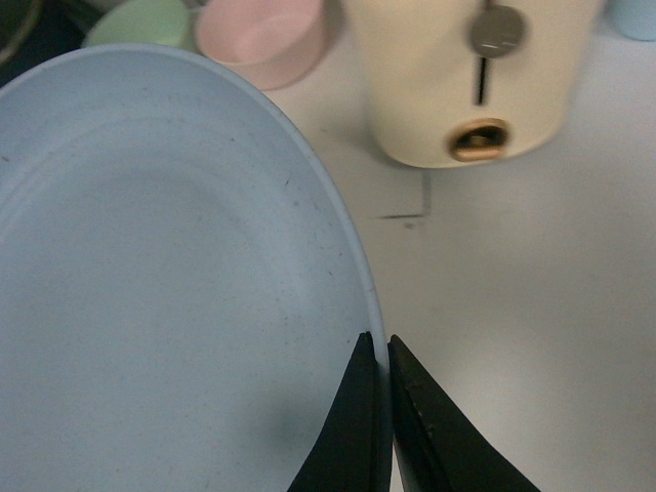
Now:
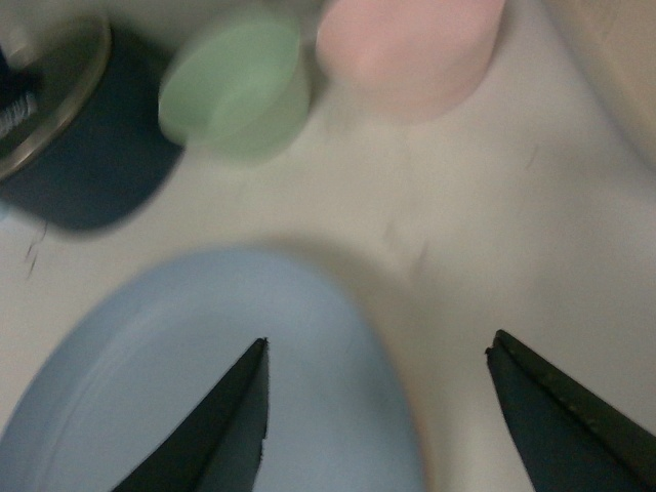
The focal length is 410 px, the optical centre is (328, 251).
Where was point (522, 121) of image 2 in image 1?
[332, 114]
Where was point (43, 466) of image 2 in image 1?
out of view
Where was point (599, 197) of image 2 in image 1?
[354, 170]
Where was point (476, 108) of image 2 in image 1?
[310, 100]
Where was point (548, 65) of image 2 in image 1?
[360, 77]
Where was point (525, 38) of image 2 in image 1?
[354, 54]
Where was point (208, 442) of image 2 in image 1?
on the gripper
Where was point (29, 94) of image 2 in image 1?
out of view
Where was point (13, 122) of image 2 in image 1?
out of view
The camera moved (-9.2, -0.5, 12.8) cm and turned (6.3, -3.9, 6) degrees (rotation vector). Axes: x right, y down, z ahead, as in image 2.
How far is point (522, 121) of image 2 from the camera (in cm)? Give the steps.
In image 1: (332, 114)
Lens distortion: small
Corrected for the turn = (332, 114) rotated by (-6.3, 3.9, -6) degrees = (348, 161)
Parallax in x = 348 − 522 = -174 px
Pixels from centre = 348 − 328 = 20 px
Depth = (focal length × move right − pixels from centre × move ahead) ÷ parallax = (410 × (-9.2) − 20 × 12.8) ÷ (-174) = (-3772 − 256) ÷ (-174) = -4028 ÷ (-174) = 23.1 cm
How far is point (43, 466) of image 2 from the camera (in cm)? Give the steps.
In image 1: out of view, so can't triangulate
Depth ≈ 23.8 cm
